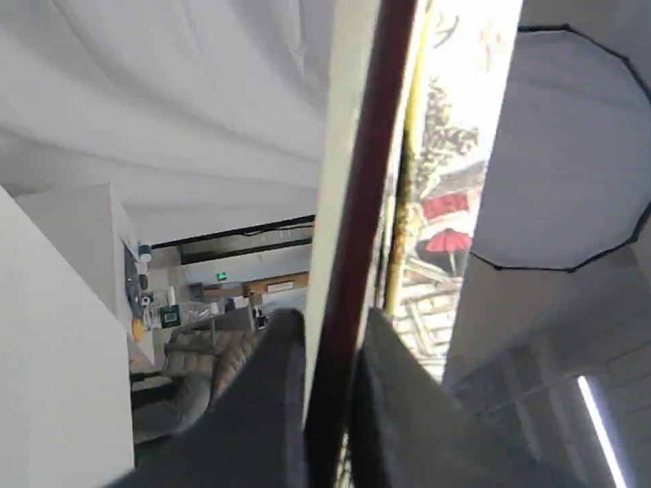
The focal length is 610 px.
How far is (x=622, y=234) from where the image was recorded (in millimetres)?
2061

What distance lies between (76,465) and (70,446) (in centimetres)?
1.8

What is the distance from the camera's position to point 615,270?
4.481 metres

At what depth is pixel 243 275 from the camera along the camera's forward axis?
618.5 centimetres

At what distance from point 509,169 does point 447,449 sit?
2.151 m

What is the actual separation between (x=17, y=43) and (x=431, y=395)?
1514 millimetres

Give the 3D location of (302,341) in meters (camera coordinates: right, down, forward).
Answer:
(-0.004, 0.016, 0.103)

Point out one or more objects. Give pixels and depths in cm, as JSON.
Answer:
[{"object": "big round white shade", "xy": [567, 149], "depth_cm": 210.9}, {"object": "lumpy grey seat", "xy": [206, 346], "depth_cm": 344.4}, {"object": "long bright strip light", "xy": [598, 429], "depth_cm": 465.0}]

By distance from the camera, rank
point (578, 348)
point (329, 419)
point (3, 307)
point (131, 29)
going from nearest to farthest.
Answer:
point (329, 419)
point (3, 307)
point (131, 29)
point (578, 348)

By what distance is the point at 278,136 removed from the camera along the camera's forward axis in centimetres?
201.5

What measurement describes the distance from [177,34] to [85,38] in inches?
8.23

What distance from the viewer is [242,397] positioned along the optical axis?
8.5cm

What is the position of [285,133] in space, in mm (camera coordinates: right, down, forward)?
(-131, -367, 2001)

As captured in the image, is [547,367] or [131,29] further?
[547,367]

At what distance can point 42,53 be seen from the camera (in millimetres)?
1385

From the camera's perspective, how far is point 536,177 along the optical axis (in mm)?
2101

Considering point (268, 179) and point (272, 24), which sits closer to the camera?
point (272, 24)

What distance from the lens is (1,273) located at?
1.355 ft
